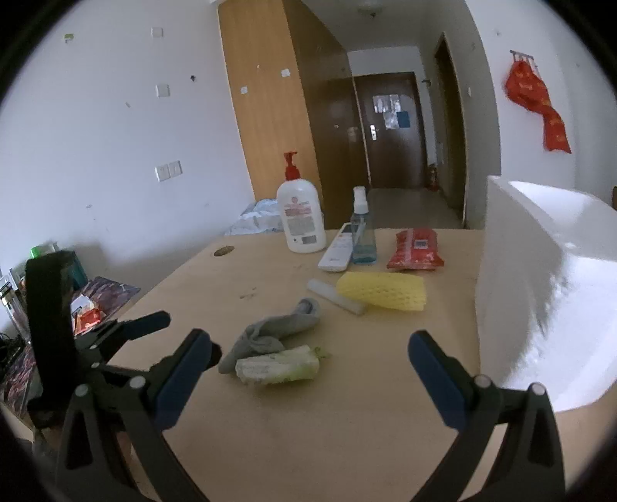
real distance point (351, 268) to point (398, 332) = 15.6 cm
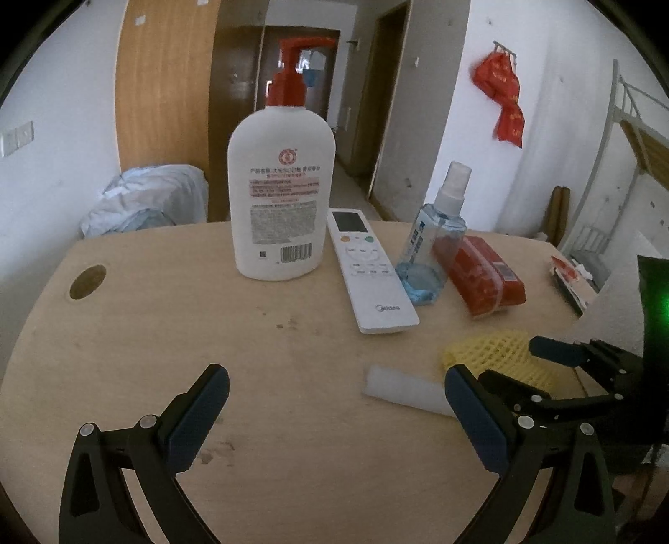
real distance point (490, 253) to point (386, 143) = 194.2 cm
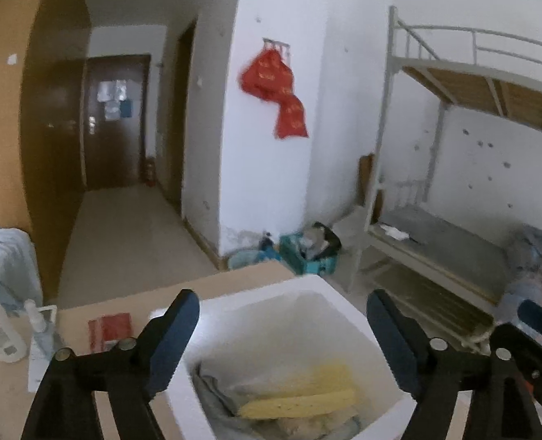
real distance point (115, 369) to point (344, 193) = 227.5 cm
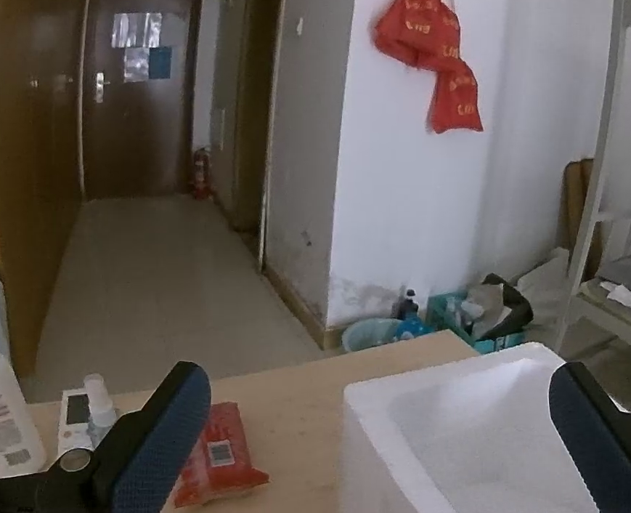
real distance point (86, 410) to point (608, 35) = 266.7 cm
